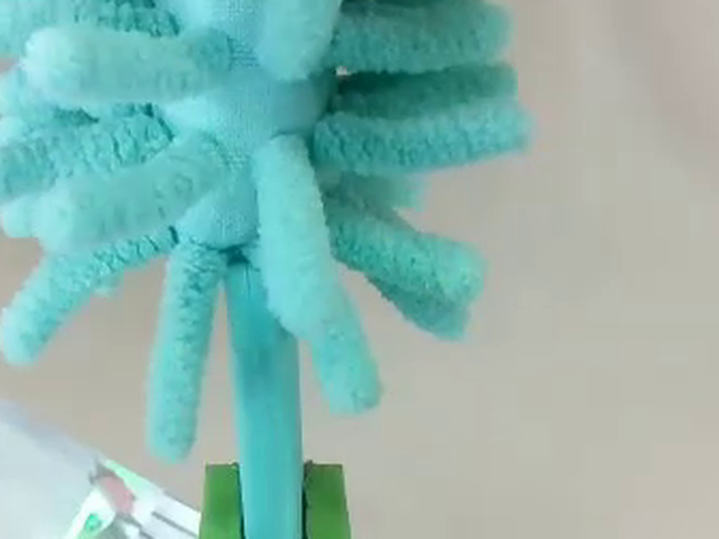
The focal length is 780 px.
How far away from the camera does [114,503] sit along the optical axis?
0.61 metres

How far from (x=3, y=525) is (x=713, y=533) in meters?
0.47

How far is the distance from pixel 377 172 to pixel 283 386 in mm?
35

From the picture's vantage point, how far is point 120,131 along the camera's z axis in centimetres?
10.2

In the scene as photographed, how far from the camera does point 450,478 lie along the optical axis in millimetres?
414

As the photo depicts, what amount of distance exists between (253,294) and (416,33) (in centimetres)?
4.4

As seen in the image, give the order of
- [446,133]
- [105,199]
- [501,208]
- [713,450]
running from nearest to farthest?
1. [105,199]
2. [446,133]
3. [501,208]
4. [713,450]

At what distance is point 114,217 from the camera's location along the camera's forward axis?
0.298ft

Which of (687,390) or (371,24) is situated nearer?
(371,24)

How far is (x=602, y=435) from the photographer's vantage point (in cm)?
39.5

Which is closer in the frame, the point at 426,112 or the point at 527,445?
the point at 426,112

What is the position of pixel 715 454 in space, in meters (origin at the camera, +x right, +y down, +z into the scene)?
(0.200, 0.099, 0.394)

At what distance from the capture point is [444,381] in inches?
15.34

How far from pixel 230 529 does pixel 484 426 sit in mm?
290

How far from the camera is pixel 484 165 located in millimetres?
344

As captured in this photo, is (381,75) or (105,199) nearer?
(105,199)

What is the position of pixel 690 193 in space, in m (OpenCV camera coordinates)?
(0.154, -0.036, 0.339)

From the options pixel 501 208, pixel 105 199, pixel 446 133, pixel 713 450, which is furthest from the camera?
pixel 713 450

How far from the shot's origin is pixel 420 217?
35.6 centimetres

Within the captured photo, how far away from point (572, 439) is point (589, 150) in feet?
0.51

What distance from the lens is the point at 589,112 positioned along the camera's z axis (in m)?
0.33

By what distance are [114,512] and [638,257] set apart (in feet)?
1.55

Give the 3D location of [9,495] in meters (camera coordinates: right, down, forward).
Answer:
(-0.252, 0.163, 0.507)
